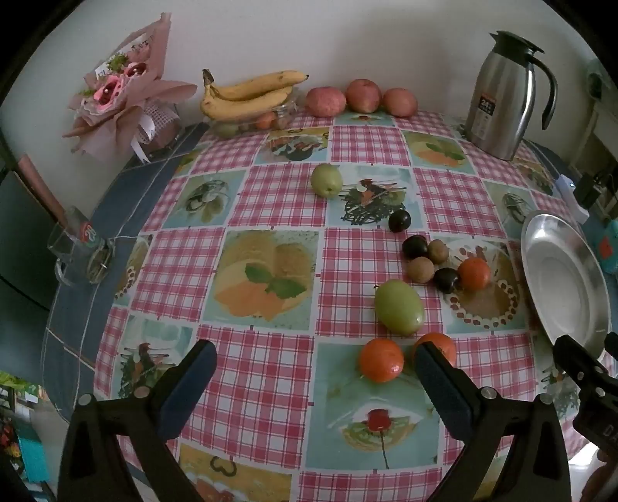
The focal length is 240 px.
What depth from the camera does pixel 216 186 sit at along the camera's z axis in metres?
0.33

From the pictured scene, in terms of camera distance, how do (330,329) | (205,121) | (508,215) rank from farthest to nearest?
(205,121) > (508,215) > (330,329)

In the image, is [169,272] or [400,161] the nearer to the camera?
[169,272]

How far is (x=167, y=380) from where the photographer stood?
68 mm

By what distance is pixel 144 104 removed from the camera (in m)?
0.30

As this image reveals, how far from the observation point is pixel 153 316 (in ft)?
0.77

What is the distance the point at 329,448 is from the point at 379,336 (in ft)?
0.36

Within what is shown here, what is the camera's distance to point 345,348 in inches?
7.98

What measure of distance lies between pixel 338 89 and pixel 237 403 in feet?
1.75

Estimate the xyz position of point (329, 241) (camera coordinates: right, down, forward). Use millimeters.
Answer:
(18, -33, 260)

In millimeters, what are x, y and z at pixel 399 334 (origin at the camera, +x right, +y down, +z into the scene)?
(74, 53, 188)

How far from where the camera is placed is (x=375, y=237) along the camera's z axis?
25.8 centimetres

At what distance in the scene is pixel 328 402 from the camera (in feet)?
0.59

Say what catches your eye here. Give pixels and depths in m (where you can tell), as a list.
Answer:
- large green fruit (398,306): 0.184 m
- steel jug (502,93)
- small green fruit (326,180): 0.266 m

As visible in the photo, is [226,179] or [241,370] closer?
[241,370]

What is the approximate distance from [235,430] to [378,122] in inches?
20.37

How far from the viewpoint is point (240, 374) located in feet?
0.65

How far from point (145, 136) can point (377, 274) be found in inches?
19.26
